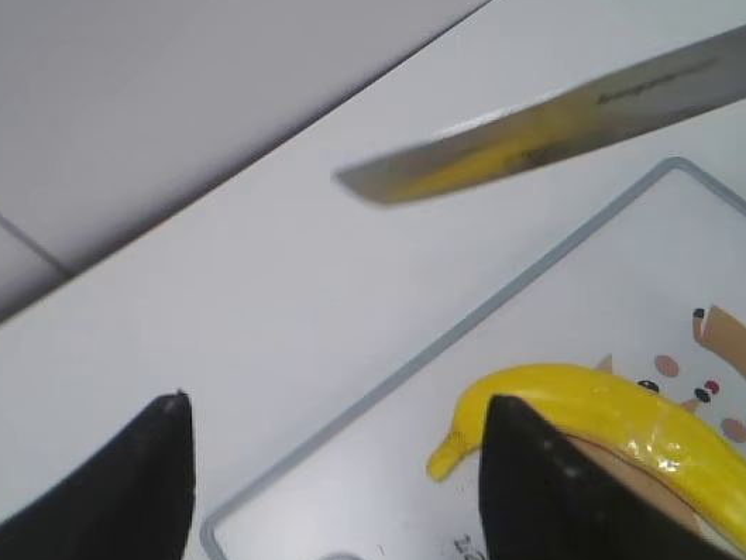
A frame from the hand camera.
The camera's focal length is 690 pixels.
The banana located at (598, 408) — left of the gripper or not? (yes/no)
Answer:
No.
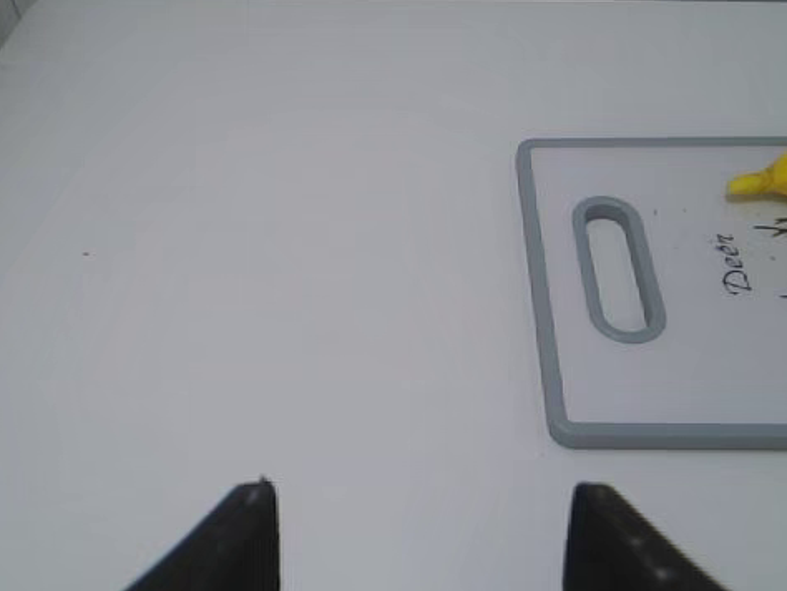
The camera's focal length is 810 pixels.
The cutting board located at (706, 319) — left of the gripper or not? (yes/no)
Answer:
No.
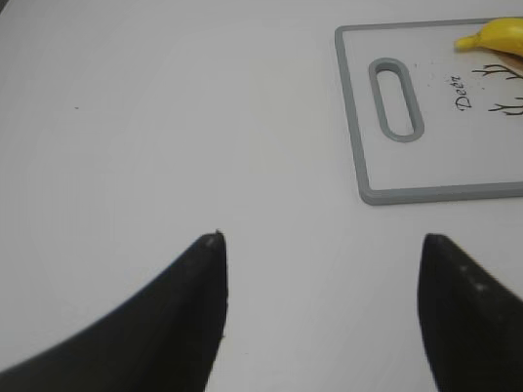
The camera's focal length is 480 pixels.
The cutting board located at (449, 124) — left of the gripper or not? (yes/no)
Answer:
No.
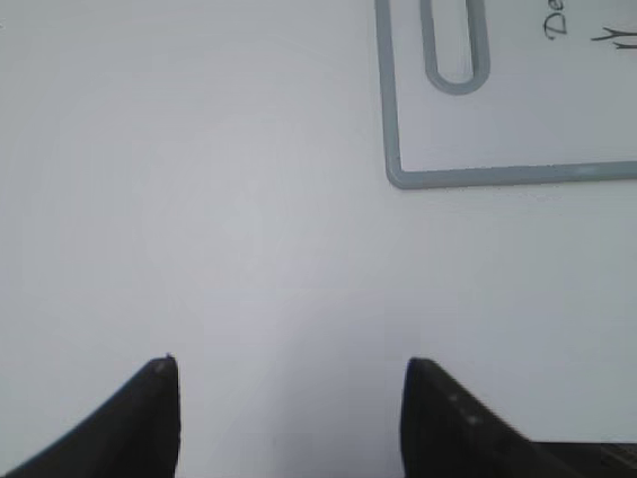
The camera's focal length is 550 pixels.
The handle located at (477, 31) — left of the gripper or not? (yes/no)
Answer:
No.
